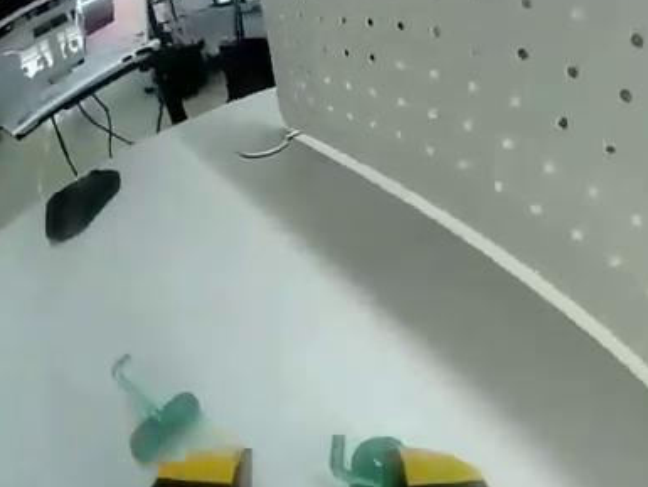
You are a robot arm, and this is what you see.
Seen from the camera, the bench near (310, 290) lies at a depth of 20.4 centimetres.
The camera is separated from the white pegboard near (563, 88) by 12.1 centimetres.
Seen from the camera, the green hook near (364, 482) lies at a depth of 11.6 centimetres.
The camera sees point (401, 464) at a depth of 8.5 centimetres.
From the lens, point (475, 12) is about 13.5 centimetres away.
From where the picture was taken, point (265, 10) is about 27.3 centimetres away.
